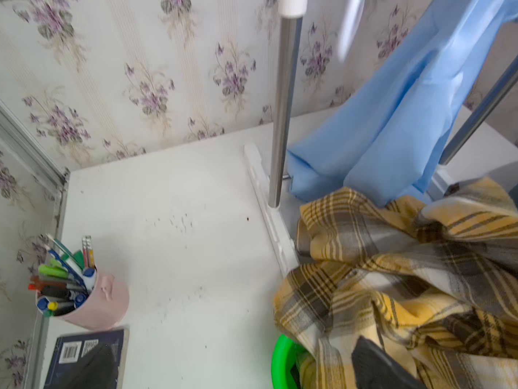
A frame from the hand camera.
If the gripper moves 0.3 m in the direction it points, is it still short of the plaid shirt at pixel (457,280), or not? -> no
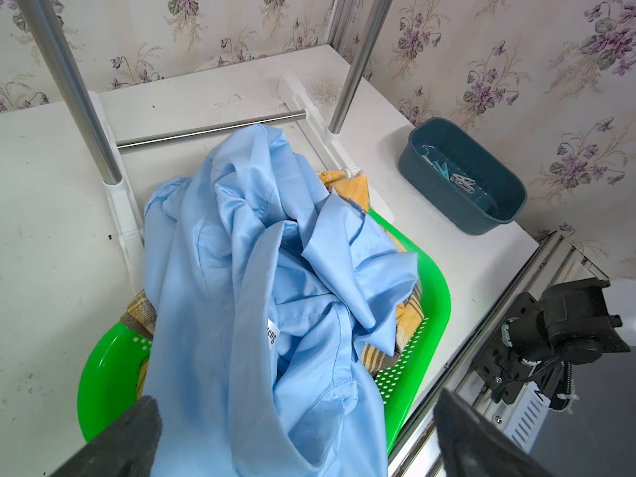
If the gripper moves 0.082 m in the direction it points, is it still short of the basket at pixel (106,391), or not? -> yes
